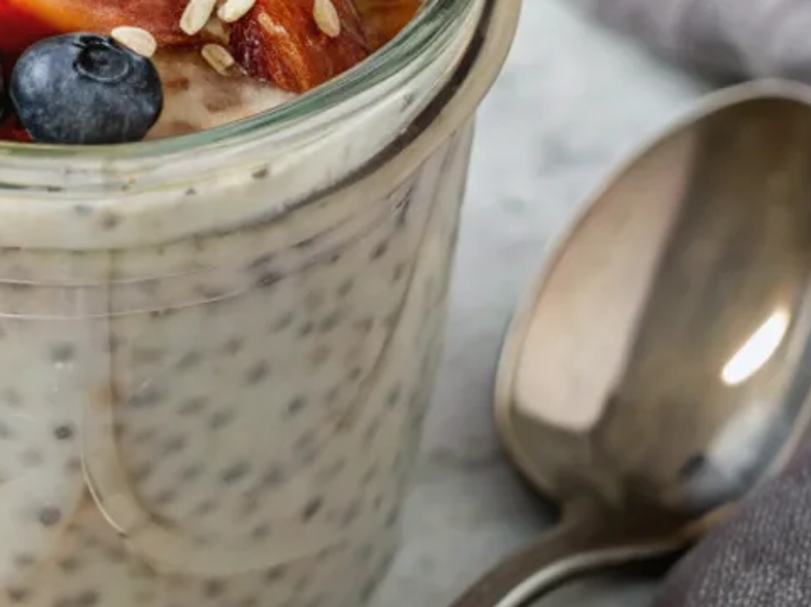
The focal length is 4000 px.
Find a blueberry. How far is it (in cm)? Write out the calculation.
Pixel: (85, 92)
Edge pixels: (9, 83), (161, 98)
Size in pixels = sqrt((161 - 9)^2 + (98 - 83)^2) = 153 px
Physical size ≈ 1.3 cm
Depth = focal length * physical size / size in pixels = 4000 * 1.3 / 153 = 34.0 cm
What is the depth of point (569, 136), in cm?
48.1
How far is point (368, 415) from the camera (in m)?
0.385
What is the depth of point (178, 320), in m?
0.359
